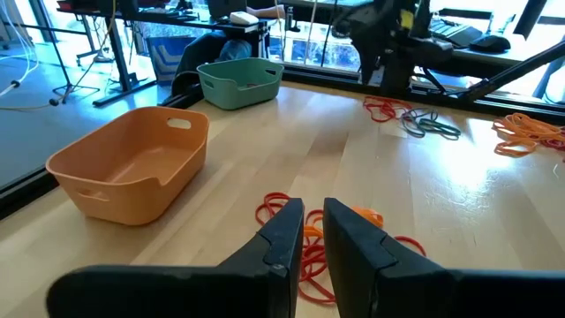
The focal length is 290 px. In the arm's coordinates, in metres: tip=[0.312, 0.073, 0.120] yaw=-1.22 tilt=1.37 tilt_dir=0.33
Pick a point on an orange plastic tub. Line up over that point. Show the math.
Orange plastic tub: pixel (122, 170)
Spot straight below the gripper: below the picture
Gap right in the picture ≈ -0.194 m
Gap up in the picture ≈ 0.195 m
Picture right, in the arm's axes = (cos(yaw), sin(yaw)) = (cos(-1.22), sin(-1.22)) = (0.344, -0.939)
Picture up, in the arm's axes = (-sin(yaw), cos(yaw)) = (0.939, 0.344)
Move = gap right * picture right + gap up * picture up = -0.194 * (0.344, -0.939) + 0.195 * (0.939, 0.344) = (0.116, 0.249) m
Goal = tip + move = (0.312, 0.073) + (0.116, 0.249) = (0.428, 0.322) m
Length of the move = sqrt(0.116^2 + 0.249^2) = 0.275 m
Lined up before moving (within 0.02 m)? 0.275 >= 0.02, so no
